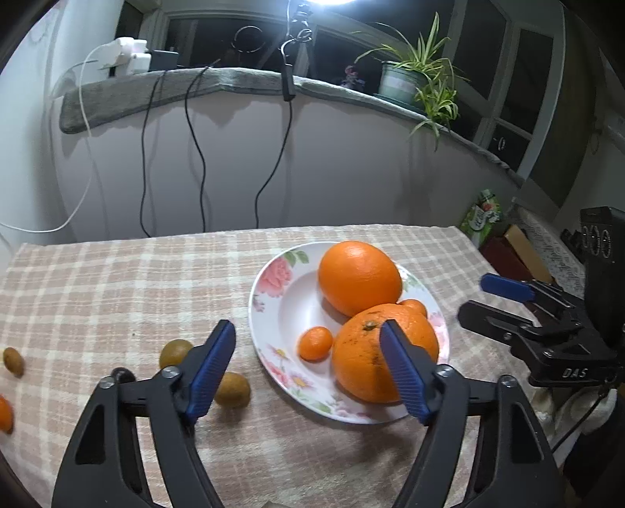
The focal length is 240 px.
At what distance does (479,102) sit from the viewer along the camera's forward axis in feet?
3.864

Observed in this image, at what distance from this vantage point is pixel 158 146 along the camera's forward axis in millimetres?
321

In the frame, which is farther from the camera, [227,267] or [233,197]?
[233,197]

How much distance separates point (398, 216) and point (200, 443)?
0.667 metres

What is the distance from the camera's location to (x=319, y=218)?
0.556 meters

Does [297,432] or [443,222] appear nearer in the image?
[297,432]

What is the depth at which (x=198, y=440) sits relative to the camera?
11.5cm

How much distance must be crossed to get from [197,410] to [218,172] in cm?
41.9

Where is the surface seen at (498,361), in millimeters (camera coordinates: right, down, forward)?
(232, 124, 204)

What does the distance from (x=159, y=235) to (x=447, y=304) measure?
0.531 metres

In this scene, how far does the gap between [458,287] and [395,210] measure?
14.47 inches

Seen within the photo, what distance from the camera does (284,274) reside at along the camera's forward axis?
21.4 cm

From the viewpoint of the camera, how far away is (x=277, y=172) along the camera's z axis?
44.4cm

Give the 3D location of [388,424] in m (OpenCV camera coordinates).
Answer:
(0.062, 0.127, 0.147)

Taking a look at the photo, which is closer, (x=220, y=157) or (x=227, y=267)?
(x=227, y=267)

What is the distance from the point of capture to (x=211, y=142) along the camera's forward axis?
357 mm

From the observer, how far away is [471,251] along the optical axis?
0.391 meters

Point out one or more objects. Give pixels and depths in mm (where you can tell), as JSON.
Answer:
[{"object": "flowered white plate", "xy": [257, 312], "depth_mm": 171}, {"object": "greenish plum", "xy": [175, 351], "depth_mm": 135}, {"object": "orange fruit", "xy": [4, 414]}, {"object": "dark fruit", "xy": [123, 375], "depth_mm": 115}, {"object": "brown fruit", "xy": [233, 389], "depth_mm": 134}]
